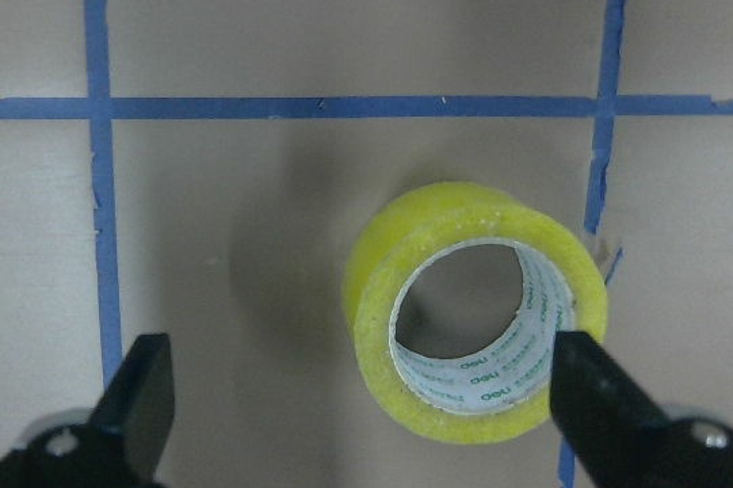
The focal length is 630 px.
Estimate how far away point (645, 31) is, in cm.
30.1
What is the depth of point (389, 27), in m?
0.29
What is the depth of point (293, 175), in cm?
30.1
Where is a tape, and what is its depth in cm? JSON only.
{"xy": [483, 397], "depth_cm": 28.8}
